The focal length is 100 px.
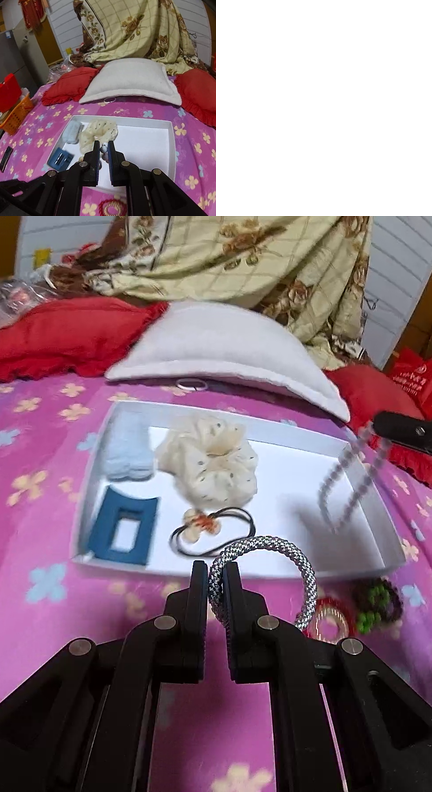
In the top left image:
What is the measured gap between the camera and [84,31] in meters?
0.711

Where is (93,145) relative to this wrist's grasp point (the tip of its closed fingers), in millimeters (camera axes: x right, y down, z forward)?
(-33, 51, 136)

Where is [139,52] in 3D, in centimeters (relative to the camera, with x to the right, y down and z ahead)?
(23.4, -41.0, 65.5)

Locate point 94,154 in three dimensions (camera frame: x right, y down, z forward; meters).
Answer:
(-0.012, 0.043, 0.087)

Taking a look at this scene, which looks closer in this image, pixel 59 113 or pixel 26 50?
pixel 59 113

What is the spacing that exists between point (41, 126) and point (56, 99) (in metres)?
0.177

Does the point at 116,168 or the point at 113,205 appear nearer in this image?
the point at 116,168

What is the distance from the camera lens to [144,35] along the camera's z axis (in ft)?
1.901

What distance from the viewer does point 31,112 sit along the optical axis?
52.5 centimetres

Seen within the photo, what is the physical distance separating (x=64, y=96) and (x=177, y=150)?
0.548 m

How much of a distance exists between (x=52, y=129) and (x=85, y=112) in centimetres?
16.1

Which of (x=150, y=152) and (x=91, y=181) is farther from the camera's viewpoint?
(x=150, y=152)

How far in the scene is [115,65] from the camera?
1.482 feet

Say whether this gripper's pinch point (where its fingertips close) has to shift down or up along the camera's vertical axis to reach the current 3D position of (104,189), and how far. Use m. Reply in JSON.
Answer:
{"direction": "down", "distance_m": 0.140}

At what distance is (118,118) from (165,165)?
0.195 m

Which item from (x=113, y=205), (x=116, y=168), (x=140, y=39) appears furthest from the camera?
(x=140, y=39)

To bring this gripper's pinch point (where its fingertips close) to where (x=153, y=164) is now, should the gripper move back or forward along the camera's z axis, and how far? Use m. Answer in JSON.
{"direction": "forward", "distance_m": 0.086}

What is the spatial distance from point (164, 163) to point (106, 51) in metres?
0.874

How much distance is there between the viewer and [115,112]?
0.380 metres

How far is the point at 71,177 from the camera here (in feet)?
0.184

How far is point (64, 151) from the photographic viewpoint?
0.262 m

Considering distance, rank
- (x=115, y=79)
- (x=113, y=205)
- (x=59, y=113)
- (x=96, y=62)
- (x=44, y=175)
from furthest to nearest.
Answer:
1. (x=96, y=62)
2. (x=59, y=113)
3. (x=115, y=79)
4. (x=113, y=205)
5. (x=44, y=175)

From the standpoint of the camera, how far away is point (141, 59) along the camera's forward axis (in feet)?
1.500

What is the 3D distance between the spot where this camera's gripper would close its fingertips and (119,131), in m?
0.191

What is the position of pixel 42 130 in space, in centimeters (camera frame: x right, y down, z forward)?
(-29.5, 9.6, 38.7)

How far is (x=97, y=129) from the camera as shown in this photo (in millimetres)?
289

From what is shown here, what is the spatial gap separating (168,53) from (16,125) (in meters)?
1.223
